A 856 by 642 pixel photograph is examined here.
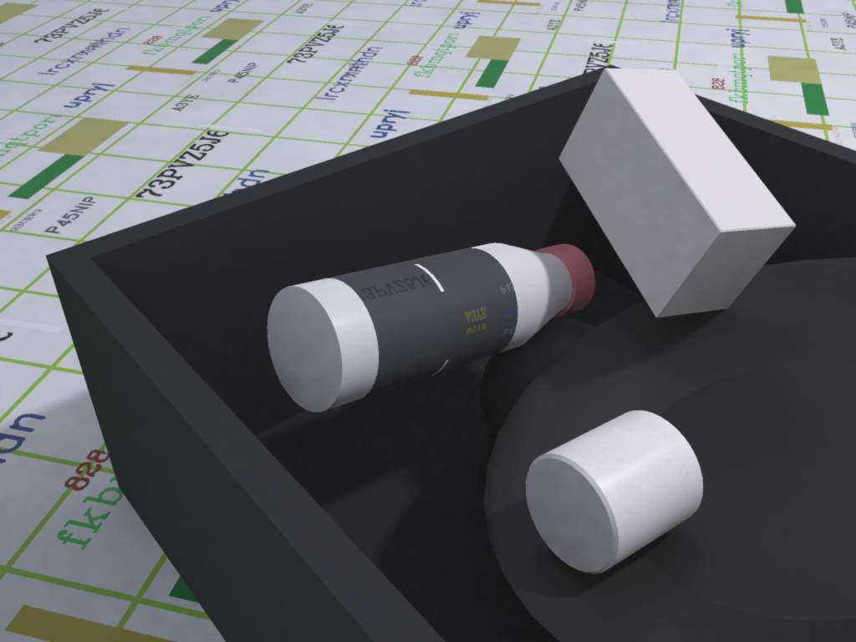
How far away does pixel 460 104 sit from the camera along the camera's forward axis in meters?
0.737

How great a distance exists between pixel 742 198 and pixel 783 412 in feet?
0.253

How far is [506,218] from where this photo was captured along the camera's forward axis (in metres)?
0.453

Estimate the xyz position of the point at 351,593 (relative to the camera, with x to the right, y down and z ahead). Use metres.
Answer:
(-0.017, 0.061, 0.198)

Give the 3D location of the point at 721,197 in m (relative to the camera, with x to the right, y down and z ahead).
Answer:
(0.104, -0.044, 0.313)

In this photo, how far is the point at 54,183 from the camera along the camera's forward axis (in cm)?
63.1

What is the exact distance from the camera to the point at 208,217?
34.1cm

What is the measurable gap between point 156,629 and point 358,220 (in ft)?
0.607

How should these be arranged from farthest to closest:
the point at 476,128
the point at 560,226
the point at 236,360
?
the point at 560,226 → the point at 476,128 → the point at 236,360

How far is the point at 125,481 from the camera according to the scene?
369 mm

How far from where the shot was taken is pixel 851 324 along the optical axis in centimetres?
32.5

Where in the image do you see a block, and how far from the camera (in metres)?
(671, 192), 0.320 metres

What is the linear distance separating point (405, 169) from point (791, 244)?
181mm

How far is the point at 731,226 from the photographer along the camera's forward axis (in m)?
0.304

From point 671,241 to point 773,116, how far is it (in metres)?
0.447

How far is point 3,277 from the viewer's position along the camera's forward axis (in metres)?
0.531

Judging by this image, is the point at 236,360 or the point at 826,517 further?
the point at 236,360

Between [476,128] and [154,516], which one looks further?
[476,128]
